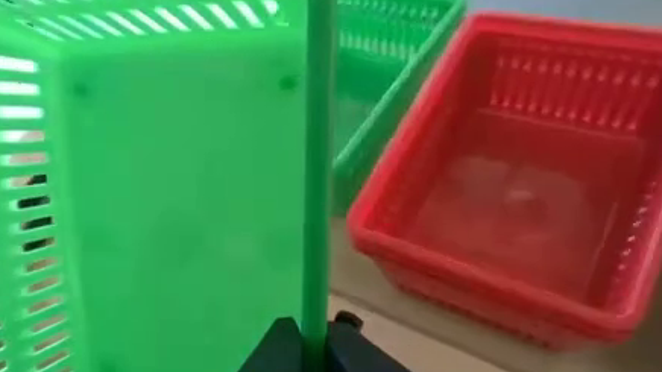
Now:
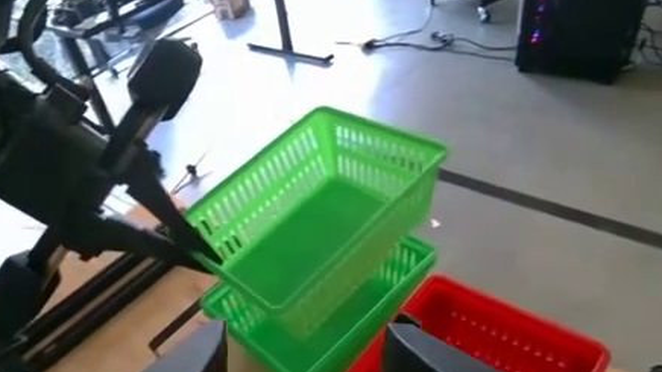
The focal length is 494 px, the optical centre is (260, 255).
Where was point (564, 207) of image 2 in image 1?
hidden
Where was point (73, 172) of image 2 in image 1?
out of view
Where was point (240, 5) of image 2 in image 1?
out of view
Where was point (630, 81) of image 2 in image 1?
out of view
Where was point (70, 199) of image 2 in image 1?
moved
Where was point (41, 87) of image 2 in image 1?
out of view
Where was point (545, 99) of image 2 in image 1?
out of view
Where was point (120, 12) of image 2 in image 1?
out of view
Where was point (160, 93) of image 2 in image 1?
out of view
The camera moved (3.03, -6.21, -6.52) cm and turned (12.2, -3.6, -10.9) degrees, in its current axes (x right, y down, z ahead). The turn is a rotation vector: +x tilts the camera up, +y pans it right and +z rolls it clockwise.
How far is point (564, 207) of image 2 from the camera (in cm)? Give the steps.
Same point in image 1: hidden, so can't triangulate
Depth ~ 193.5 cm
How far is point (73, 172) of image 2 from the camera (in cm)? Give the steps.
Same point in image 1: out of view, so can't triangulate
Depth ~ 27.4 cm
